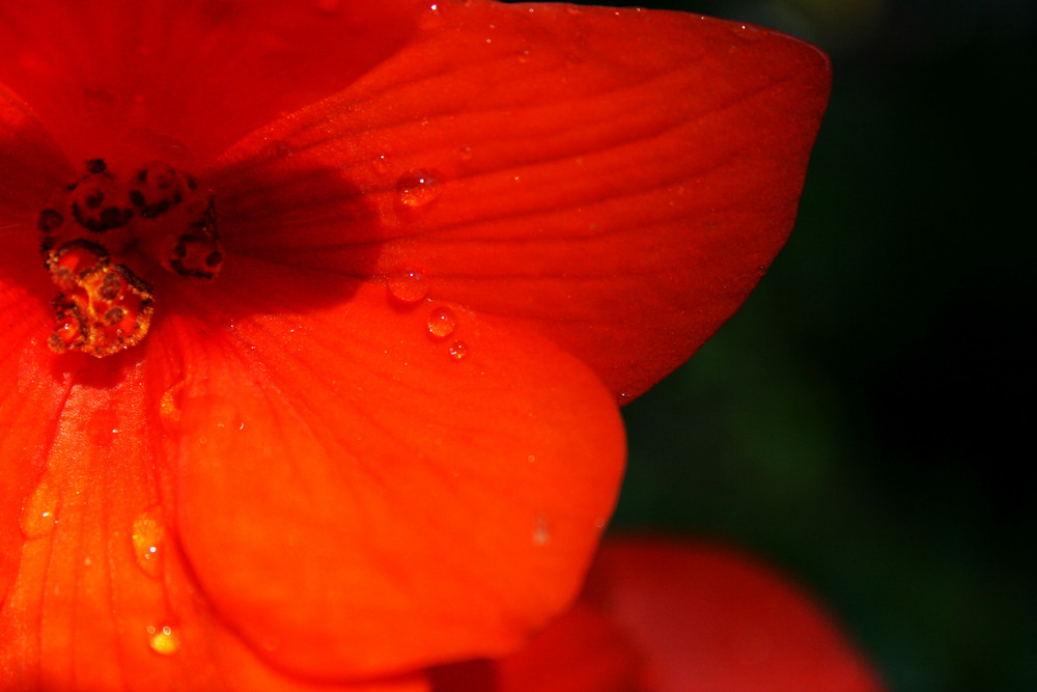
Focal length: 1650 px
Question: The large red petal at (x=384, y=471) width in millimetres? Digits only.
Answer: 15

Question: Estimate how far from the lens the small water bead at (x=148, y=543) is. Give it in millimetres. Digits only.
Answer: 64

